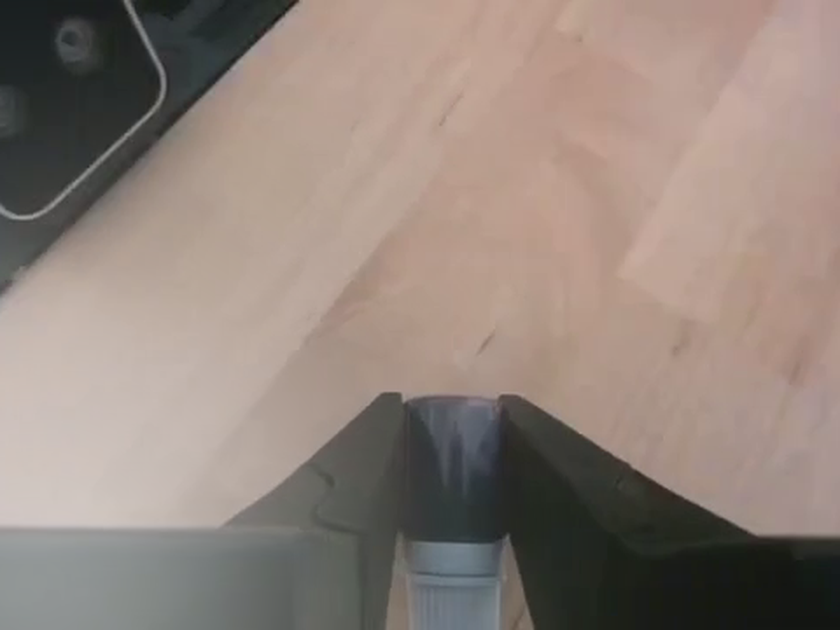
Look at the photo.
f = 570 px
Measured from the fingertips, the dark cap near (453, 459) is 2.0 centimetres away.
